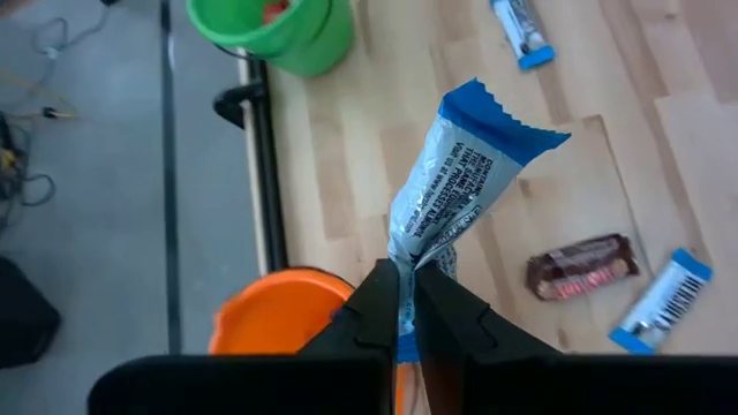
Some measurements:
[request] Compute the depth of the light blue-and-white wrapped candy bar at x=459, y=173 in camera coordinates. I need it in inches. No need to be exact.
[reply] 3 in
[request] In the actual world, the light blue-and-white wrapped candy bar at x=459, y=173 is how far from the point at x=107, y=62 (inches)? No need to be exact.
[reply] 97 in
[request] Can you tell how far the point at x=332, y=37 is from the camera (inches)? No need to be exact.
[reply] 16 in
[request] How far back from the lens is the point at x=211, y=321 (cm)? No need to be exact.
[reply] 149 cm
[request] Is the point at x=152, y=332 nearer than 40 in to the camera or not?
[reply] no
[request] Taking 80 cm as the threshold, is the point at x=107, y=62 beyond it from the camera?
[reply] yes
